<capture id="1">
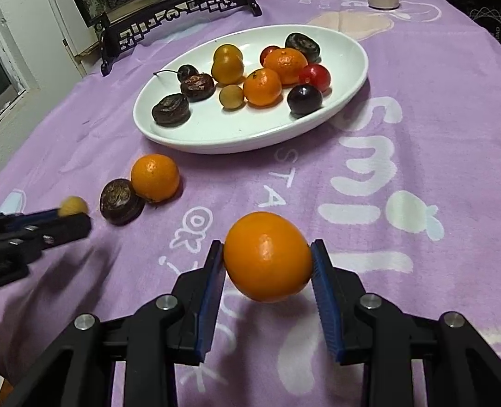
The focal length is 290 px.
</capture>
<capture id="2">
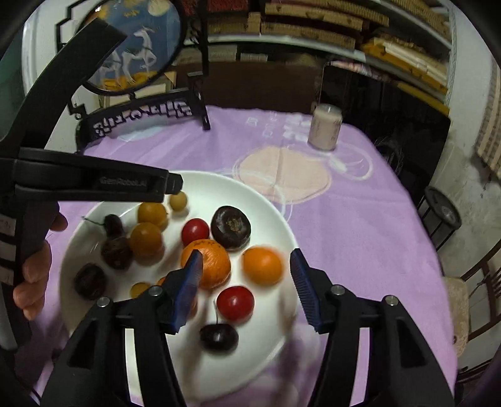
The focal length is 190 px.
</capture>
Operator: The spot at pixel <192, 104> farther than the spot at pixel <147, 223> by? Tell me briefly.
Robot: Approximately 270 millimetres.
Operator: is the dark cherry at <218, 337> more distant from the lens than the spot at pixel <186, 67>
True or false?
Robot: false
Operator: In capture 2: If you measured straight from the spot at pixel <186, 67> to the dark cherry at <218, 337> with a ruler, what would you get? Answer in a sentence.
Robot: I get 1242 millimetres.
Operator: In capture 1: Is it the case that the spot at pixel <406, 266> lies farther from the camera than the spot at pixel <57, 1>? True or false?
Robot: false
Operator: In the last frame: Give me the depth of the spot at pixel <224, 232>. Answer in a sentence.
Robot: Its depth is about 181 millimetres.
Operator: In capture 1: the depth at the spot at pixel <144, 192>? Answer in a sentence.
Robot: I'd estimate 212 millimetres.
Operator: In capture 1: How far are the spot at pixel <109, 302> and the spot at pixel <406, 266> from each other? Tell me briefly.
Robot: ~197 millimetres
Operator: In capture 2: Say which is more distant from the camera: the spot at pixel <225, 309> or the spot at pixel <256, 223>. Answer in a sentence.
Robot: The spot at pixel <256, 223> is further away.
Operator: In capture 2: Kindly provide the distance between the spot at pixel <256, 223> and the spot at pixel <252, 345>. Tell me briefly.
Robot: Roughly 125 millimetres.
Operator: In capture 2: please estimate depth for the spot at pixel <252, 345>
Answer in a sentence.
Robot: The spot at pixel <252, 345> sits about 119 millimetres away.
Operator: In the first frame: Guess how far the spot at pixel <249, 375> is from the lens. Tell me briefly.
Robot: Approximately 130 millimetres.
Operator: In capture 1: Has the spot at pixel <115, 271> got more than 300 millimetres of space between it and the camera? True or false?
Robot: false
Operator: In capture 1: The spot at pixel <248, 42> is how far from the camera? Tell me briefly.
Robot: 351 millimetres from the camera.
